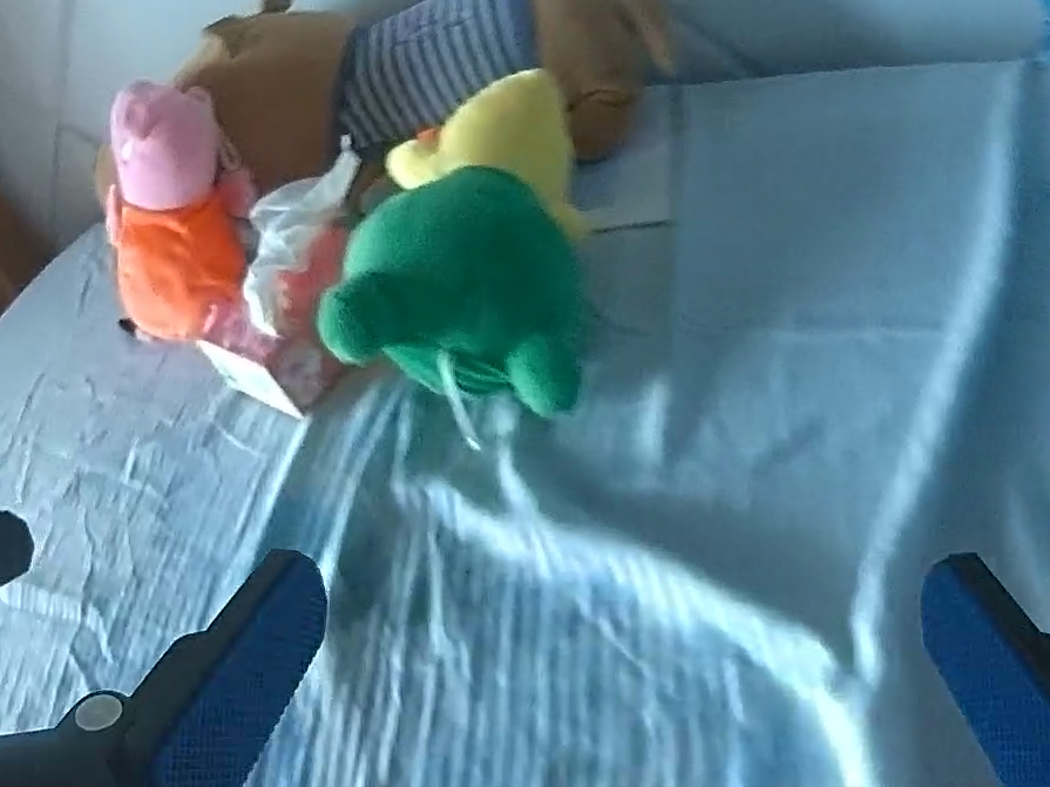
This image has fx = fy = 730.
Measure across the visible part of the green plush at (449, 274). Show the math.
Physical size ≈ 12.3 cm
Edges: (346, 250), (582, 307)
Size in pixels = sqrt((582 - 346)^2 + (307 - 250)^2) = 243 px
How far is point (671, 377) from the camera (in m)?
0.37
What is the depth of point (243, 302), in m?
0.41
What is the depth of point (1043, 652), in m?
0.08
